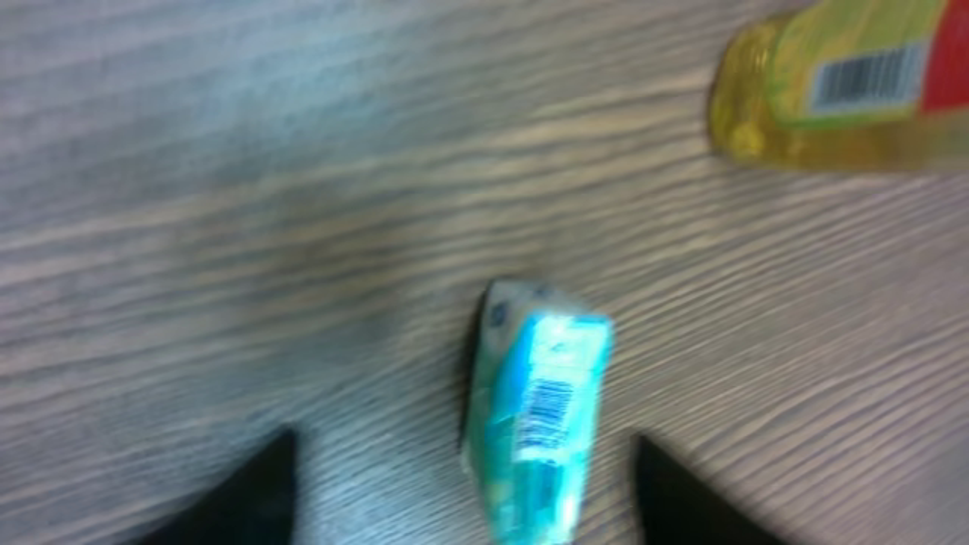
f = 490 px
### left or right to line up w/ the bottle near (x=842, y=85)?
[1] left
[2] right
2

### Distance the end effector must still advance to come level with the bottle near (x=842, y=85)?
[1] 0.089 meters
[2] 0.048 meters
1

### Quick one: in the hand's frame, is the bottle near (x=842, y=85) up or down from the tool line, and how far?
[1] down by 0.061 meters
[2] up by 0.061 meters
2

